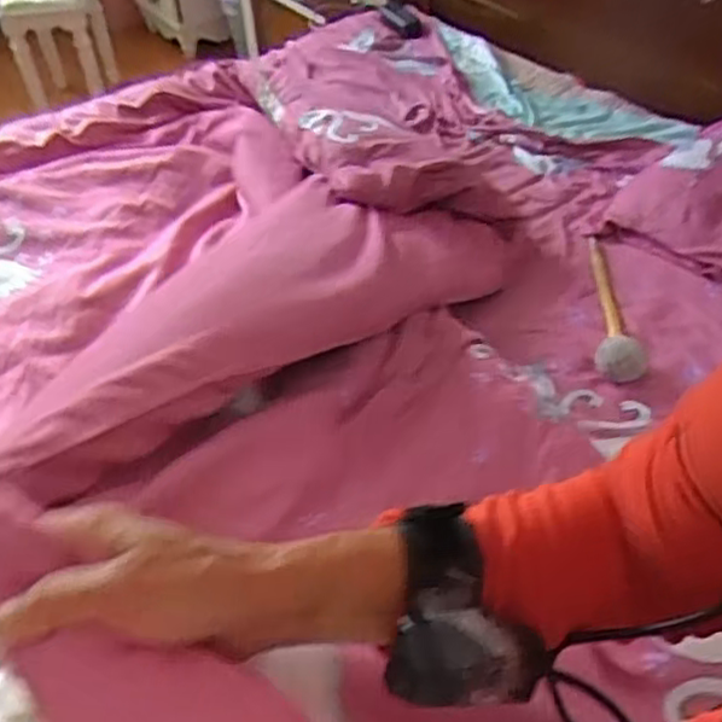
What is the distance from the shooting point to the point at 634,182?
1.755 metres

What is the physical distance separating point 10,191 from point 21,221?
126 millimetres

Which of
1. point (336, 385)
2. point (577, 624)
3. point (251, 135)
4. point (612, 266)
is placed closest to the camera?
point (577, 624)

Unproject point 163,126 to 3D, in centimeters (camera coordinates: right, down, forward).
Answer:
(-45.9, -54.6, 191.5)

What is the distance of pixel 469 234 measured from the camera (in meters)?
1.496

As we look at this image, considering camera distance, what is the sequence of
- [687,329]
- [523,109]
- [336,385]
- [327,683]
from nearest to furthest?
1. [327,683]
2. [336,385]
3. [687,329]
4. [523,109]

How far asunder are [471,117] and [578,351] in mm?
988

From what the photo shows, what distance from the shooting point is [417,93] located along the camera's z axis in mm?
2204

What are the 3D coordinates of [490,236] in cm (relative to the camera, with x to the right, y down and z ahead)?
(24.2, -23.2, 152.3)

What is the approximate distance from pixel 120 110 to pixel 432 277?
40.63 inches

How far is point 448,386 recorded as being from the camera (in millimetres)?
1096

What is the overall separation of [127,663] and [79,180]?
5.167 ft

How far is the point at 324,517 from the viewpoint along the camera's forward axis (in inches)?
27.87

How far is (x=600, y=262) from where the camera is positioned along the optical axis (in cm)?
152.3

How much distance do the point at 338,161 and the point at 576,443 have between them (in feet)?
2.476

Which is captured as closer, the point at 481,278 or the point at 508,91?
the point at 481,278

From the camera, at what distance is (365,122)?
1625 millimetres

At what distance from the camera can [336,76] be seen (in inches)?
92.18

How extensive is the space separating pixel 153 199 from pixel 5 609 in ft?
4.566

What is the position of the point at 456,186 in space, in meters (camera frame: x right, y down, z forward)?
(0.185, -0.336, 1.578)

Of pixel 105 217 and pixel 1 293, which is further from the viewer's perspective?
pixel 105 217

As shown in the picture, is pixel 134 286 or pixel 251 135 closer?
pixel 134 286

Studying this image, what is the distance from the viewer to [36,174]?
1741mm
